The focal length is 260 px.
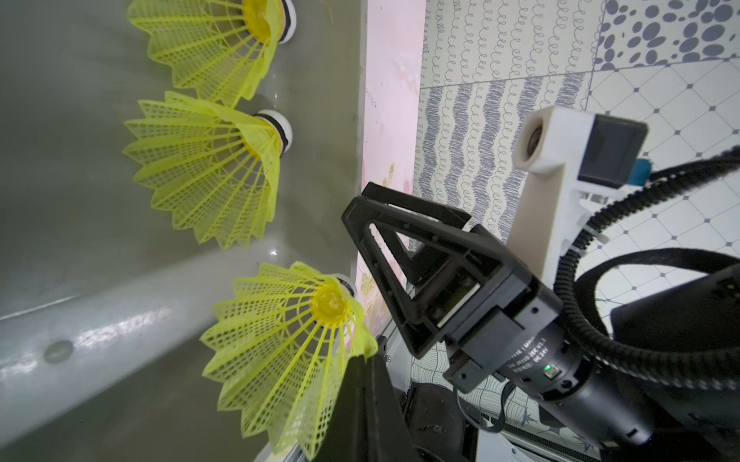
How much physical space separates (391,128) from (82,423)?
36.7 centimetres

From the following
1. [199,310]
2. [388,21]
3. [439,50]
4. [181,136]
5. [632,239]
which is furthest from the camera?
[439,50]

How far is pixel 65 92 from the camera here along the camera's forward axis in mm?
91

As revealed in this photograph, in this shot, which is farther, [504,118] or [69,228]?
[504,118]

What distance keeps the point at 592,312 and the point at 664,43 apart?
47.8 cm

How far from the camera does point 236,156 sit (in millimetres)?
147

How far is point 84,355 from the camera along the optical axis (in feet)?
0.345

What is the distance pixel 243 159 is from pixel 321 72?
0.069 m

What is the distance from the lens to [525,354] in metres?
0.140

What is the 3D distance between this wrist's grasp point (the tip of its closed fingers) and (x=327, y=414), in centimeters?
3.5

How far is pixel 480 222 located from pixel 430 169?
14.6 cm

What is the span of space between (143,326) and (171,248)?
0.116ft

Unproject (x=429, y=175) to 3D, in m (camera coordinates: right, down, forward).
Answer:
(0.141, -0.100, 0.561)

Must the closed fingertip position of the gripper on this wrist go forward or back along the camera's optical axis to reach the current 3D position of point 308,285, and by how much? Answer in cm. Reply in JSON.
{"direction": "forward", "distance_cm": 3.2}

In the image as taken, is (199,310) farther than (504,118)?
No

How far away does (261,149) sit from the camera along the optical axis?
10.8 cm

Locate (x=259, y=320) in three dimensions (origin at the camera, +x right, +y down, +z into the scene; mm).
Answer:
(-49, 42, 123)

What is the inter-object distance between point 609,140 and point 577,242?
4.9 cm

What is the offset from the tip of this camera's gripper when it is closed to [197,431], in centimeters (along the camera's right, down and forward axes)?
(-7.7, 3.9, 2.4)

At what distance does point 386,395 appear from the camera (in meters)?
0.074

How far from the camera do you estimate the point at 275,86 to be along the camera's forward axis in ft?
0.553

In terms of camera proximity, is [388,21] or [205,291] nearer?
[205,291]

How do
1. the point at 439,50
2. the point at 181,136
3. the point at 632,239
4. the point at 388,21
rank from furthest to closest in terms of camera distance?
the point at 439,50 > the point at 632,239 > the point at 388,21 > the point at 181,136

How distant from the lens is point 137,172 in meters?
0.113

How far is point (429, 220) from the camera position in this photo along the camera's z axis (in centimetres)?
13.2

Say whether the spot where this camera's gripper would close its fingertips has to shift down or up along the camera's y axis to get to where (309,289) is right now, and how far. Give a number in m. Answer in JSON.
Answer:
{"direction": "up", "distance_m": 0.021}

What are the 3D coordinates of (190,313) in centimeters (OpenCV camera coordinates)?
(-9.4, 4.6, 14.2)
